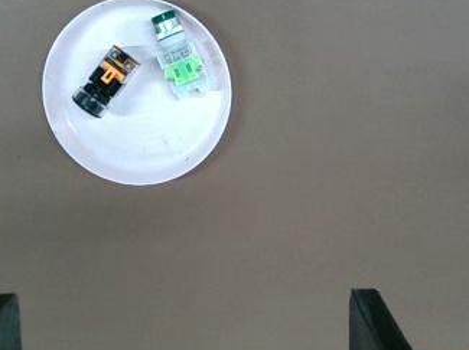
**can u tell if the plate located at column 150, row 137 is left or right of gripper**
left

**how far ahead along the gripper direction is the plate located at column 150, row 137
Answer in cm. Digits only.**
40.0

